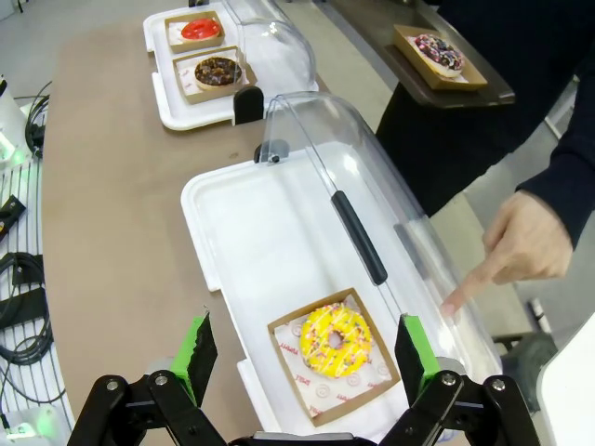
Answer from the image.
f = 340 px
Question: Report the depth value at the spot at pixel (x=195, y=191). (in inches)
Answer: 19.1

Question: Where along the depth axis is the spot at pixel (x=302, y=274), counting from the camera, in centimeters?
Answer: 47.4

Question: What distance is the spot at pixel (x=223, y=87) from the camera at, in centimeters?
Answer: 58.5

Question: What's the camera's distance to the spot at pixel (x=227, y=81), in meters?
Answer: 0.591

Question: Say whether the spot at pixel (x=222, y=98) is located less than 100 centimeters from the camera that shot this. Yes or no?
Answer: yes

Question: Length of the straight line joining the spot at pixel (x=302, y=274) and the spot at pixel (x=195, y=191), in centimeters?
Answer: 20.0

